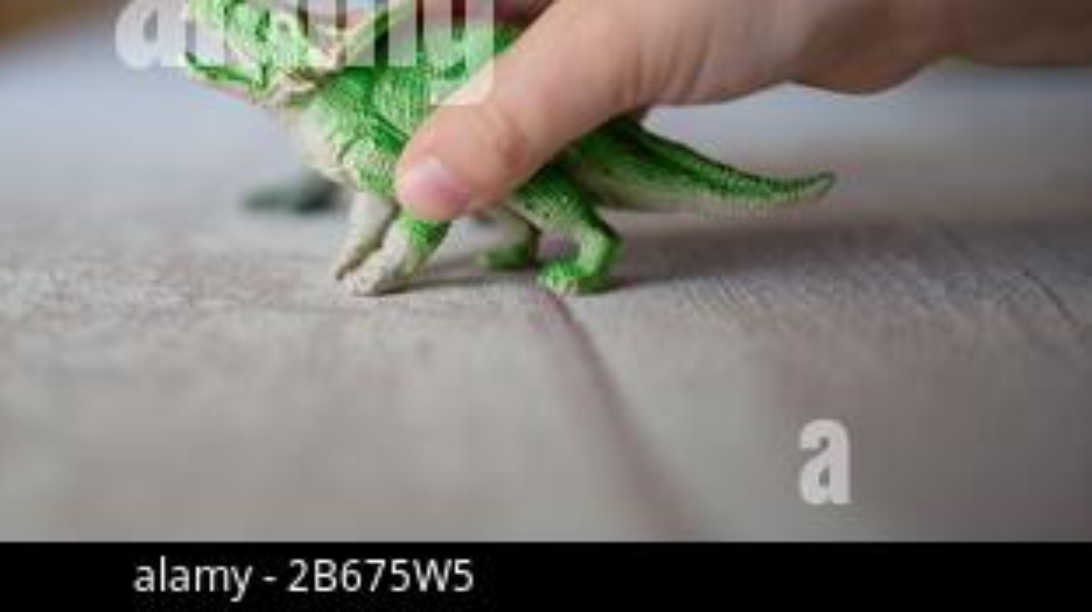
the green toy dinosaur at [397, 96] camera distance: 17.4 in
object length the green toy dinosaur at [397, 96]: 4.7 in
